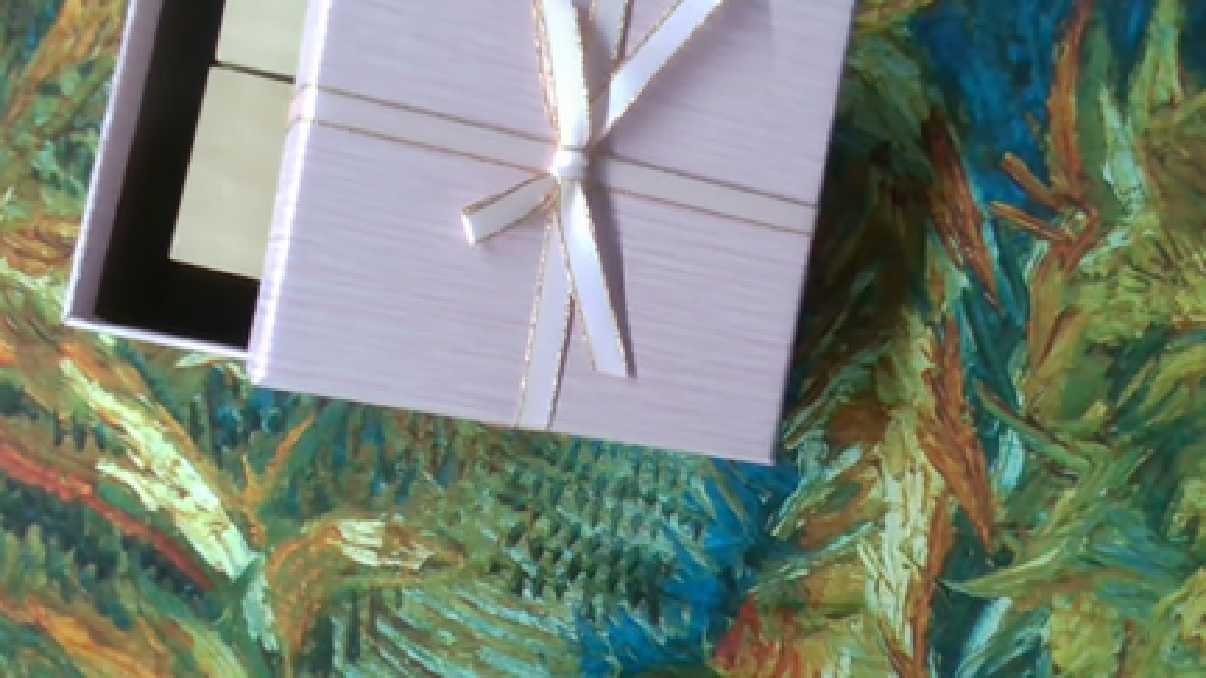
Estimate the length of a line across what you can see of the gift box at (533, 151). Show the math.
True size ≈ 20.4 cm
Edge pixels: (119, 77), (814, 202)
Size in pixels = √((814 - 119)² + (202 - 77)²) = 706 px
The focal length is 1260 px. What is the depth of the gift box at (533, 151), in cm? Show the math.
Depth = focal length · true size / size in pixels = 1260 · 20.4 / 706 = 36.4 cm
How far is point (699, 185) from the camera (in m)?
0.361
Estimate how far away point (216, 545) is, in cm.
42.3
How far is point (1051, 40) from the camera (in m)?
0.429
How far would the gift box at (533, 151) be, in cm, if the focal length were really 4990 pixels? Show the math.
Depth = focal length · true size / size in pixels = 4990 · 20.4 / 706 = 144.2 cm
